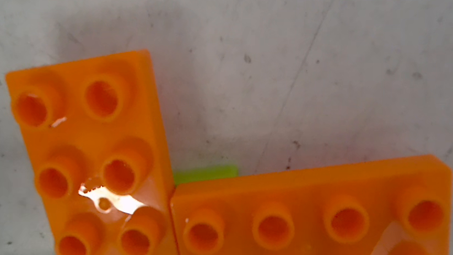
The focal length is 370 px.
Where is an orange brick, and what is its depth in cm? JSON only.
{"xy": [85, 110], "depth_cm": 8.2}
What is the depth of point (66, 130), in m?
0.084
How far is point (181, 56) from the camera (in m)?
0.097
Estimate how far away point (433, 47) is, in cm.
9.1
